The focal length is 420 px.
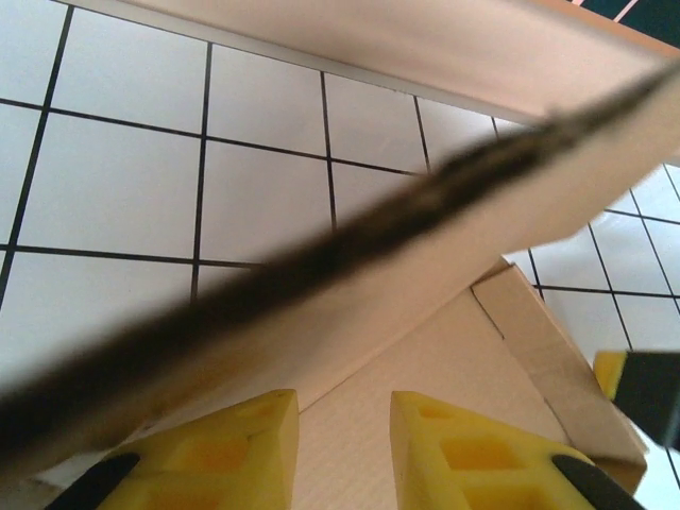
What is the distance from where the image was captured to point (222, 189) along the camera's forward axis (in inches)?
11.80

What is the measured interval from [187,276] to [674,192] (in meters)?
0.618

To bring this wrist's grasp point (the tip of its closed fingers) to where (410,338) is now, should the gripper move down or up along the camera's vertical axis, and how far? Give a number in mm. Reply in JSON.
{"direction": "down", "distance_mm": 26}

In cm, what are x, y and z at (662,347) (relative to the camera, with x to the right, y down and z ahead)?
(32.5, 9.1, 41.7)

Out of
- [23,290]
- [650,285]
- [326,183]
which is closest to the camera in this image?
[23,290]

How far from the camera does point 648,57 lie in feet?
1.487

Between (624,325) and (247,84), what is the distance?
1.370 feet

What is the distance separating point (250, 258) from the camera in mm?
287

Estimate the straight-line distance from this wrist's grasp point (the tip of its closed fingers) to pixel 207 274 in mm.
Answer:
199

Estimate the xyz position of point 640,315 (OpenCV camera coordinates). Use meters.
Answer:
(0.307, 0.059, 0.423)

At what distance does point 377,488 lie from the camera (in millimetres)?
259

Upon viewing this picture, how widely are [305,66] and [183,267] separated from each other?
0.224m

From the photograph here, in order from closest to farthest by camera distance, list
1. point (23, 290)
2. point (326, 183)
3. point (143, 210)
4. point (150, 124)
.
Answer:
point (23, 290) < point (143, 210) < point (150, 124) < point (326, 183)

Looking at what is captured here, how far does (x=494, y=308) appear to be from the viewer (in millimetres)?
336

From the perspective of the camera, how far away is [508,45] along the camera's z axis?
421mm

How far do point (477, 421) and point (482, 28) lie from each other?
42.7 cm

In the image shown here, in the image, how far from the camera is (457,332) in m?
0.328

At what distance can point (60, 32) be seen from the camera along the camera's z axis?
0.982 ft

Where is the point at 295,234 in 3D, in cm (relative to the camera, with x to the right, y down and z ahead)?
(-3.1, -1.7, 30.8)

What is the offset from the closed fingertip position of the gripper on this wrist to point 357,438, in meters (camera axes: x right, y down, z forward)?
(0.011, 0.081, 0.173)

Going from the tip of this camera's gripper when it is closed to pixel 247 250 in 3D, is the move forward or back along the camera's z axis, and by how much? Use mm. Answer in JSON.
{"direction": "forward", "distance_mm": 195}

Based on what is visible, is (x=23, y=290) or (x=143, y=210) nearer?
(x=23, y=290)

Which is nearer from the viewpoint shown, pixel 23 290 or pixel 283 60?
pixel 23 290

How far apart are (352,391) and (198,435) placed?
21.8 centimetres

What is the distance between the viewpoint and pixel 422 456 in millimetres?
65

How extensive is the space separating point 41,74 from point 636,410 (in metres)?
0.443
